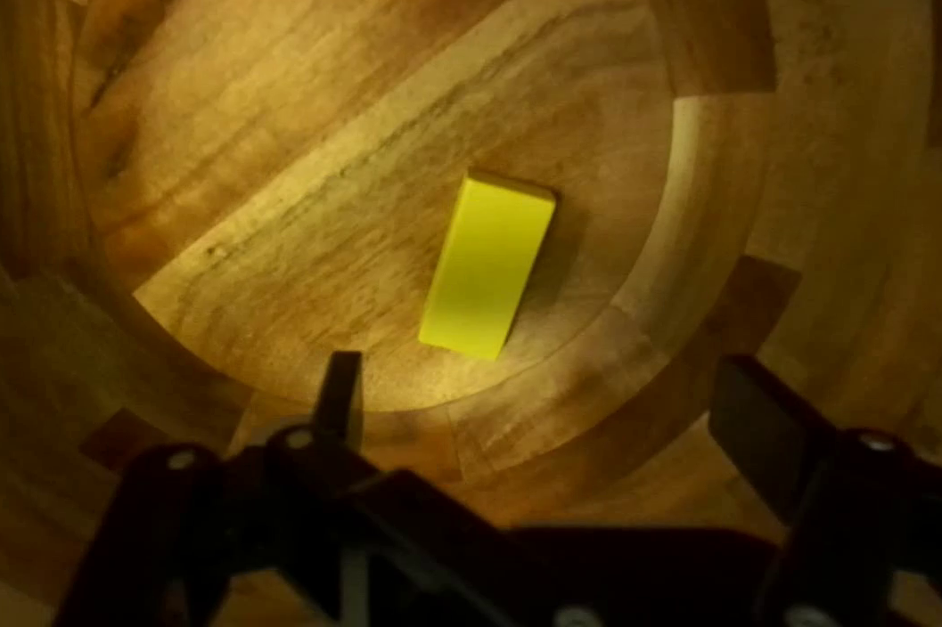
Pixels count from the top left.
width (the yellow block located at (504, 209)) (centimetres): 3
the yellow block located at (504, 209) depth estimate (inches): 8
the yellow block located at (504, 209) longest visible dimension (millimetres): 60
